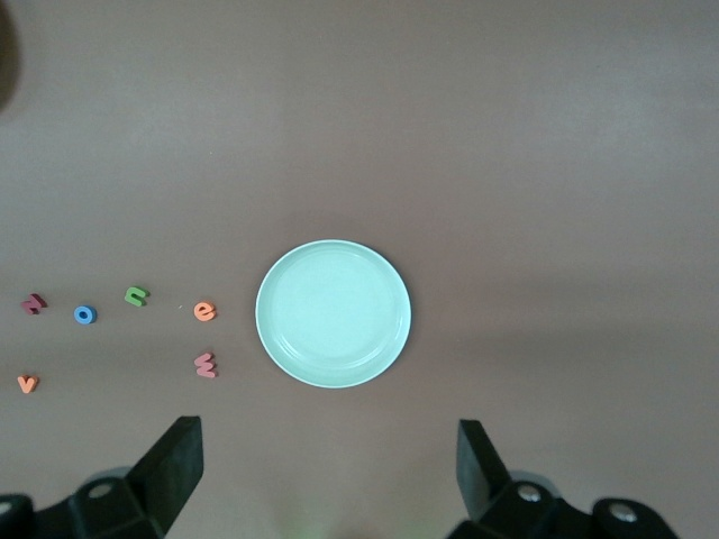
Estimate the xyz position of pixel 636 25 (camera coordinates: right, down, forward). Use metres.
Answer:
(0.317, -0.285, 0.499)

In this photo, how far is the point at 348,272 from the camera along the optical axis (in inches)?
22.14

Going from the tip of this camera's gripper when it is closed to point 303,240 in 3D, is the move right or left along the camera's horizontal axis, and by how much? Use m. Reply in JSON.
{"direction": "left", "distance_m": 0.064}

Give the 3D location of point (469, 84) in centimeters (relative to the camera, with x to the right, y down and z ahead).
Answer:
(12.7, -22.3, 51.6)

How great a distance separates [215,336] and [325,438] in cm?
21.3

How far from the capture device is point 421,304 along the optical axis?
1.886ft

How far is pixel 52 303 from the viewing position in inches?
23.12

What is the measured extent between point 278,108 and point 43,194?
32.6cm

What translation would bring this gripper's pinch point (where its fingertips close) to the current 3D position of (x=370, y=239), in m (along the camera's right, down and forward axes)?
(0.021, -0.100, 0.394)

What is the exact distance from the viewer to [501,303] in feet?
1.88

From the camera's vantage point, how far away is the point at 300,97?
523 mm

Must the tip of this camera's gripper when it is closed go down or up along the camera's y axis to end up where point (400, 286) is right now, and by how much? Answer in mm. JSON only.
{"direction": "up", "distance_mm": 40}

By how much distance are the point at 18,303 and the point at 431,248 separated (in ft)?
1.85

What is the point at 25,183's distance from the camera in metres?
0.55

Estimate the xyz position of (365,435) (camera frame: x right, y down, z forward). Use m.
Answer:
(0.005, 0.234, 0.619)

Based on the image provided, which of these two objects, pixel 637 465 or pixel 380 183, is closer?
pixel 380 183

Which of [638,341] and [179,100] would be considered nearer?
[179,100]

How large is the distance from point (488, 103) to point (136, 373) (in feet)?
1.93

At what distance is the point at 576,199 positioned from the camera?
1.777ft

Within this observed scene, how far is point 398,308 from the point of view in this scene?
563 millimetres

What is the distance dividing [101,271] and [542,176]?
1.915 feet

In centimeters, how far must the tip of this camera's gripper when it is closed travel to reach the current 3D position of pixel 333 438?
49.3

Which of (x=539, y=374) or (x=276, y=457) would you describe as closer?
(x=539, y=374)

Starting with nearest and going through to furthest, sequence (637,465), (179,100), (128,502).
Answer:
(128,502), (179,100), (637,465)

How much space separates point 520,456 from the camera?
0.62m

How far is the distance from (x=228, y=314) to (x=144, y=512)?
1.608ft

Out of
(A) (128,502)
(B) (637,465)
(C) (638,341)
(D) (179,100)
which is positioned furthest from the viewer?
(B) (637,465)
